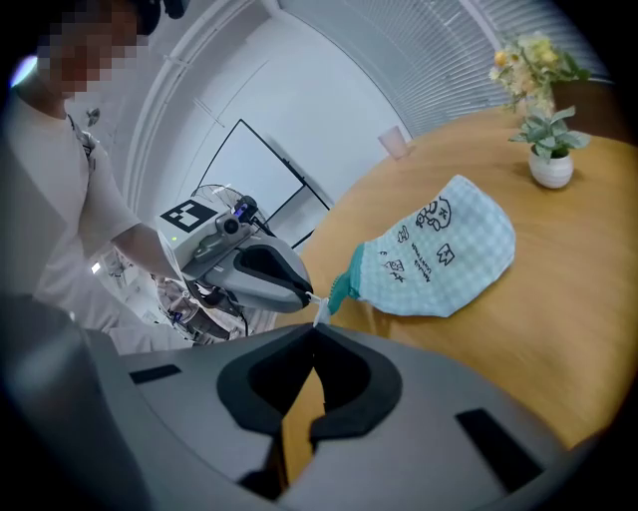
Query: Estimate the camera's range to the point at column 215, row 242. Report lengths in centimeters. Tell me briefly.
Result: I'd estimate 14.8 centimeters.
Query: Where in the image do you see a pale cup, and how far from the camera (in centimeters)? If it isn't there, say n/a.
Result: column 396, row 146, 41.3 centimeters
